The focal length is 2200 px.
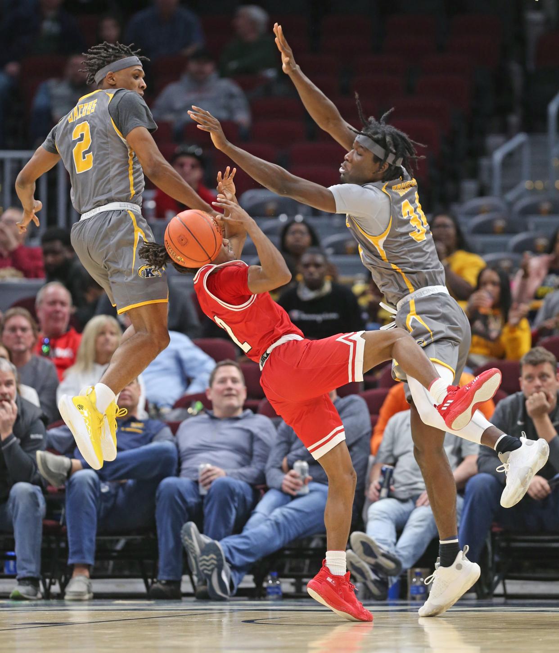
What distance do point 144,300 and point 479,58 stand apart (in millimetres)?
18821

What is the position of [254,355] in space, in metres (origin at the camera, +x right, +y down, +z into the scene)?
(-0.12, 0.14, 10.66)

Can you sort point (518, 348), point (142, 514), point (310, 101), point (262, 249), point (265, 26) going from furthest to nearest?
1. point (265, 26)
2. point (518, 348)
3. point (142, 514)
4. point (310, 101)
5. point (262, 249)

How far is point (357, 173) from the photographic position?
10.9 m

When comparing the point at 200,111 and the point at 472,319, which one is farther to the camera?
the point at 472,319

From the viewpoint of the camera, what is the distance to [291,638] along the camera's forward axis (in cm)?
816

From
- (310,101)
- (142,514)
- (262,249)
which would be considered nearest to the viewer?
(262,249)

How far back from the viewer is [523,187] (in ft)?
85.1

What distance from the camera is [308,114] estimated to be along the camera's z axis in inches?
1077

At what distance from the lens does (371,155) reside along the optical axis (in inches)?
427

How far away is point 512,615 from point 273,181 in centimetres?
230

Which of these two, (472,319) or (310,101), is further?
(472,319)

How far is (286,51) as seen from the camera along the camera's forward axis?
38.6 ft

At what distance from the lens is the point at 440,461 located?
10.7 meters

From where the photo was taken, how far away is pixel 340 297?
690 inches

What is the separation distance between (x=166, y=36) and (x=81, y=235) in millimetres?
19066

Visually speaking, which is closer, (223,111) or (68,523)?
(68,523)

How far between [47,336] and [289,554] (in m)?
4.62

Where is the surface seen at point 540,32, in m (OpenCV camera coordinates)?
(3.97, -4.48, 33.41)

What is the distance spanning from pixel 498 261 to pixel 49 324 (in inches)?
190

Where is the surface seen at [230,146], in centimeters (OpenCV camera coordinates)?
(-23, -84, 1026)

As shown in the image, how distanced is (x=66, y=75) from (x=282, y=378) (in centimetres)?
1729

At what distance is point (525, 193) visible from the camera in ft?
85.0
